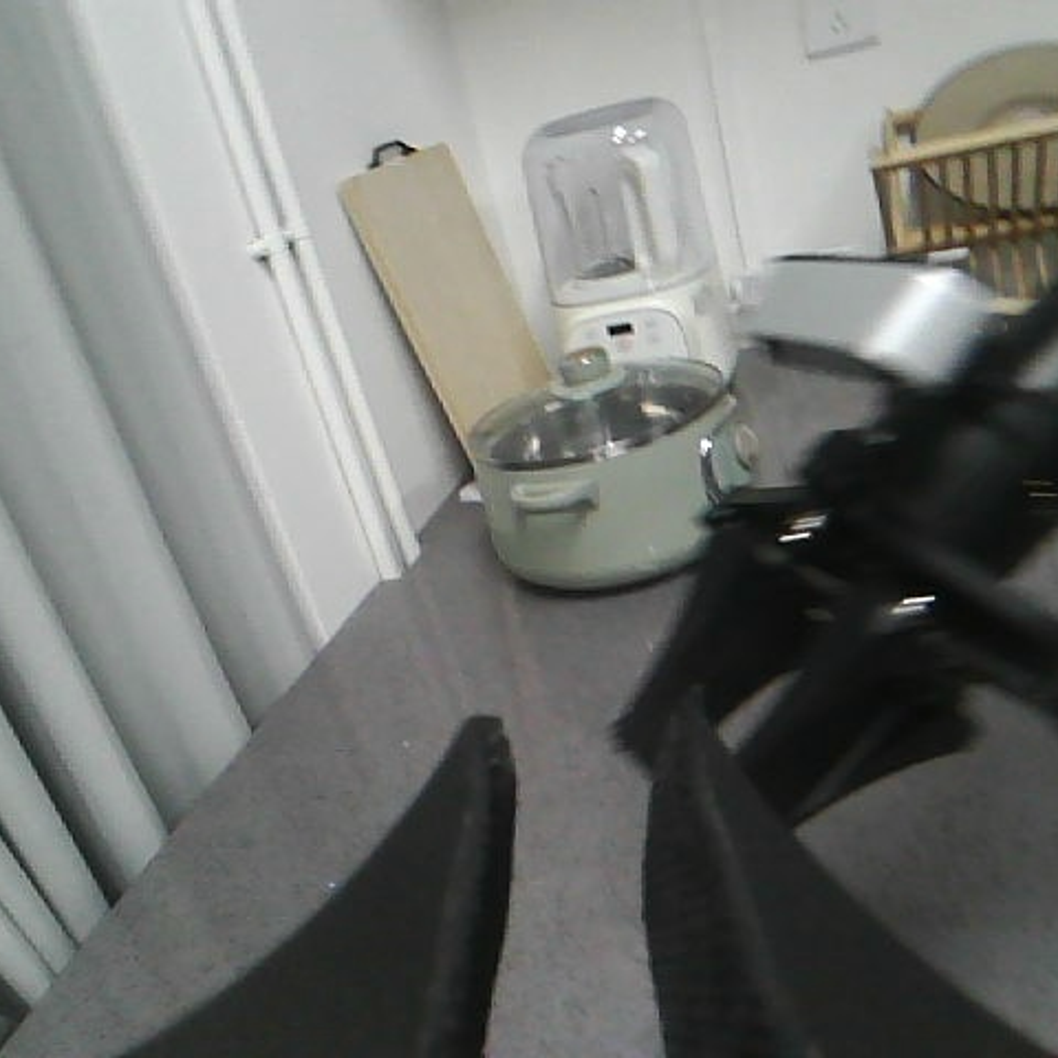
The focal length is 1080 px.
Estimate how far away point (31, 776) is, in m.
0.706
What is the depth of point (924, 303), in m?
0.290
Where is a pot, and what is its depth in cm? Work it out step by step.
Position in the image: (605, 468)
Edge pixels: (483, 499), (746, 430)
Size in pixels = √((746 − 483)² + (499 − 430)²) = 272 px
Physical size ≈ 23.4 cm
Depth = focal length × physical size ÷ size in pixels = 1080 × 23.4 ÷ 272 = 92.9 cm
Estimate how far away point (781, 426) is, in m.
1.183
